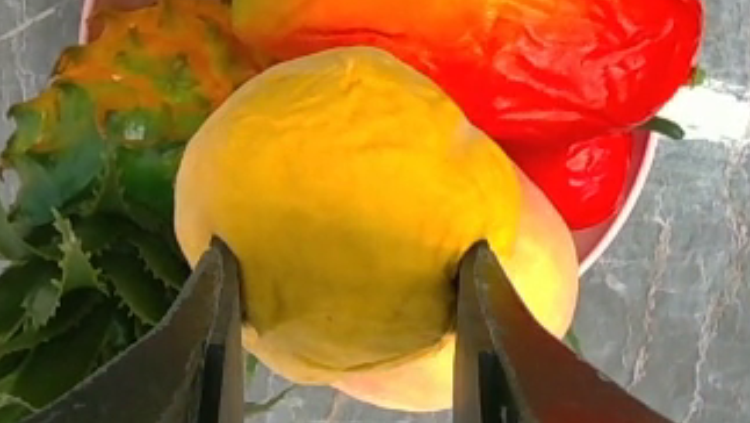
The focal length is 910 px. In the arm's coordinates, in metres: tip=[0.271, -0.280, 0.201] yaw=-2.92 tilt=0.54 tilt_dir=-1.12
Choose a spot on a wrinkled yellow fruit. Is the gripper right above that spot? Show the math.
Wrinkled yellow fruit: at (349, 184)
Going straight down, the gripper lands at: (360, 266)
Gap right in the picture ≈ -0.002 m
Gap up in the picture ≈ 0.016 m
Picture right, in the arm's axes = (cos(yaw), sin(yaw)) = (cos(-2.92), sin(-2.92)) = (-0.976, -0.220)
Picture up, in the arm's axes = (-sin(yaw), cos(yaw)) = (0.220, -0.976)
Move = gap right · picture right + gap up · picture up = -0.002 · (-0.976, -0.220) + 0.016 · (0.220, -0.976) = (0.005, -0.015) m
Goal = tip + move = (0.271, -0.280) + (0.005, -0.015) = (0.276, -0.295) m
Distance to move = √(0.005² + (-0.015)²) = 0.016 m
Lined up (within 0.02 m)? 0.016 < 0.02, so yes
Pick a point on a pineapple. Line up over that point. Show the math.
Pineapple: at (91, 115)
Going straight down, the gripper lands at: (360, 266)
Gap right in the picture ≈ -0.082 m
Gap up in the picture ≈ -0.004 m
Picture right, in the arm's axes = (cos(yaw), sin(yaw)) = (cos(-2.92), sin(-2.92)) = (-0.976, -0.220)
Picture up, in the arm's axes = (-sin(yaw), cos(yaw)) = (0.220, -0.976)
Move = gap right · picture right + gap up · picture up = -0.082 · (-0.976, -0.220) + (-0.004) · (0.220, -0.976) = (0.079, 0.022) m
Goal = tip + move = (0.271, -0.280) + (0.079, 0.022) = (0.350, -0.258) m
Distance to move = √(0.079² + 0.022²) = 0.082 m
Lined up before the move (within 0.02 m)? 0.082 ≥ 0.02, so no
